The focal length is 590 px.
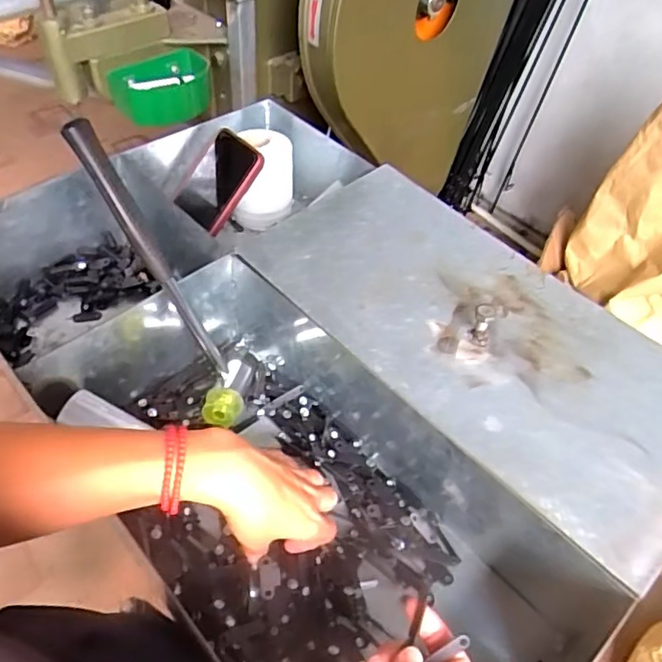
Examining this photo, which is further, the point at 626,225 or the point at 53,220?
the point at 626,225

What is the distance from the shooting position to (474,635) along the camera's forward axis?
44.3 centimetres

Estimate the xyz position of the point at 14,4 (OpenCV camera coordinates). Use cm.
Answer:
(-39.7, -40.9, 73.4)

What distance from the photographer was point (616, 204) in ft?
4.093

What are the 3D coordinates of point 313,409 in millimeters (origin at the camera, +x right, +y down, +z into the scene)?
(-16, 74, 550)

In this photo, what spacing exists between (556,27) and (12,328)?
149.4cm

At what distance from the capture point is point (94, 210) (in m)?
0.647

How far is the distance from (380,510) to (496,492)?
0.100 metres

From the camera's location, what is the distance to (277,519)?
384 millimetres

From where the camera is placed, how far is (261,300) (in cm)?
52.4

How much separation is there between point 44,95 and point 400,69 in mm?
1823

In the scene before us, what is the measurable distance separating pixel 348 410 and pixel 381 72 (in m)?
0.626

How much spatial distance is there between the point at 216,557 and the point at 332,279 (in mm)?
245

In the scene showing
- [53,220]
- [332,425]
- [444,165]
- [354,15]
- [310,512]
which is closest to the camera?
[310,512]

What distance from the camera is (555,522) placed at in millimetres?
376

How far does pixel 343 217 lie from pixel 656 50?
1.353m

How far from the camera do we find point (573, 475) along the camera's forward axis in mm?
399

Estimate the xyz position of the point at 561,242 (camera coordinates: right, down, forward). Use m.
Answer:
(0.557, -0.214, 1.415)

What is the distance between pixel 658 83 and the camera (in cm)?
151.1

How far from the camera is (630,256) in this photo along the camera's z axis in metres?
1.270

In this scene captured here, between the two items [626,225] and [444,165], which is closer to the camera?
[444,165]

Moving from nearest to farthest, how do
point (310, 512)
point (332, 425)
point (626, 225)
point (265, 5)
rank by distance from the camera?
point (310, 512)
point (332, 425)
point (265, 5)
point (626, 225)

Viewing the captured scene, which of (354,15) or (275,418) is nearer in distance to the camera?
(275,418)
